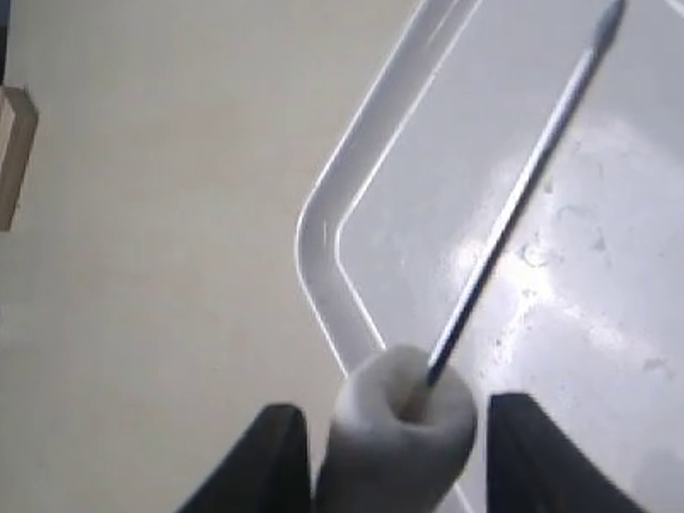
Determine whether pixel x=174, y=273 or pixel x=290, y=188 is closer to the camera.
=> Pixel x=290, y=188
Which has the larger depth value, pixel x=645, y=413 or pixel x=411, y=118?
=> Pixel x=411, y=118
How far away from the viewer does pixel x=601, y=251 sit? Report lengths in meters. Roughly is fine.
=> 0.23 m
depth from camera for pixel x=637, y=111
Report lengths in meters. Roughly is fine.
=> 0.23 m
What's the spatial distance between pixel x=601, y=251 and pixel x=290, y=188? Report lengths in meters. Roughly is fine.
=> 0.18 m
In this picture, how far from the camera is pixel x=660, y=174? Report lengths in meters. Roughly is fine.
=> 0.22 m
